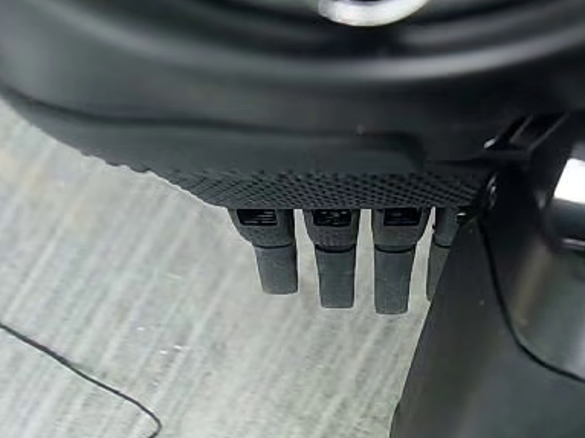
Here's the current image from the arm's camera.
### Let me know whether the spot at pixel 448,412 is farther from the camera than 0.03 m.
yes

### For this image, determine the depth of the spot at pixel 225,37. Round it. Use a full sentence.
The z-distance from the camera to the spot at pixel 225,37 is 0.05 m.

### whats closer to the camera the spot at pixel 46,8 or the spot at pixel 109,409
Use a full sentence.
The spot at pixel 46,8 and the spot at pixel 109,409 differ in depth, and the closer of them is the spot at pixel 46,8.

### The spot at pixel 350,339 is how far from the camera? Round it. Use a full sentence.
The spot at pixel 350,339 sits 0.58 m from the camera.

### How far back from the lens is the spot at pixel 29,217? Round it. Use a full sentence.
The camera is separated from the spot at pixel 29,217 by 0.75 m.

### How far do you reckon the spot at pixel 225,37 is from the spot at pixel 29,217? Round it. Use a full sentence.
Measured in 3D, the distance from the spot at pixel 225,37 to the spot at pixel 29,217 is 0.79 m.

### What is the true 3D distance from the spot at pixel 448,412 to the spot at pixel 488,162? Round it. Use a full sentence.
The spot at pixel 488,162 lies at a distance from the spot at pixel 448,412 of about 0.04 m.

